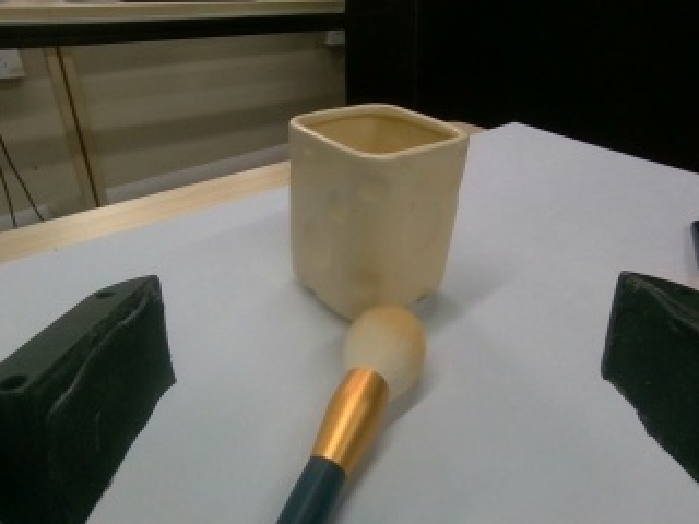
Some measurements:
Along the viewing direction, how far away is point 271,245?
~0.362 m
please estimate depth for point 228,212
~0.402 m
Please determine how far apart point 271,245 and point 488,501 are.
~0.231 m
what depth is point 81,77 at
~1.243 m
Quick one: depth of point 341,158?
~0.233 m
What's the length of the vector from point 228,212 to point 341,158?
~0.196 m
